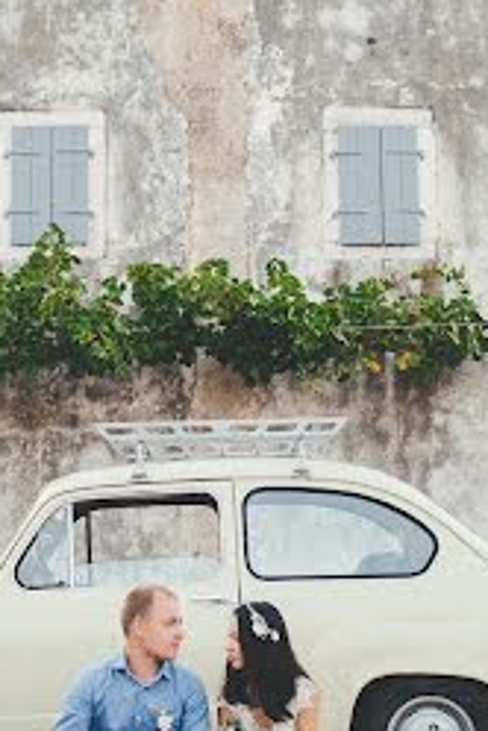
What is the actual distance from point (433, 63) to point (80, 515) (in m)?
6.97

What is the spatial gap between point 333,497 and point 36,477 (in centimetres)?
532

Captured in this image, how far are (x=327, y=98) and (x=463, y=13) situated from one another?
4.53 ft

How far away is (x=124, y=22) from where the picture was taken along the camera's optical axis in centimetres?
1494

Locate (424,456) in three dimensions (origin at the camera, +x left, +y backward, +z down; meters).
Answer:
(-1.46, -14.61, 0.73)

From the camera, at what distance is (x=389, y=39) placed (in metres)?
15.1

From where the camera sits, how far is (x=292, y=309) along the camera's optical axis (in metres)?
14.2

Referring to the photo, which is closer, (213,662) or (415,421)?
(213,662)

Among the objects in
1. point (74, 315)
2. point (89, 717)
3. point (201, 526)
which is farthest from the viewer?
point (74, 315)

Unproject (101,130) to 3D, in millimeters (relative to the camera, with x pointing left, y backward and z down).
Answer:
(1179, -14775, -1945)

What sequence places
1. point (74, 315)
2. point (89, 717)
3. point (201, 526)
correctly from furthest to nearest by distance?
point (74, 315) > point (201, 526) > point (89, 717)

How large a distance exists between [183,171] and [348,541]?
5934 millimetres

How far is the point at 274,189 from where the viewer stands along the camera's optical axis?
585 inches

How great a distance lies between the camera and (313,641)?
9.20m

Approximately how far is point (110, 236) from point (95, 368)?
1171 millimetres

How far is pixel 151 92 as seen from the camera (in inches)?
585

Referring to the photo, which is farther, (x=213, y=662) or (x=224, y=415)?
(x=224, y=415)

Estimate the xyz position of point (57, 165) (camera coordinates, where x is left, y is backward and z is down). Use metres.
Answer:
(1.53, -14.69, -1.64)

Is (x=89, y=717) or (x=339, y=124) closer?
(x=89, y=717)

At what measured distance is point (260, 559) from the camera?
31.0 ft

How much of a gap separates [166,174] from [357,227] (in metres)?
1.64

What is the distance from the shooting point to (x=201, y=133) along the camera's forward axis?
48.7 ft

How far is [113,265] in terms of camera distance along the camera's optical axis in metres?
14.7
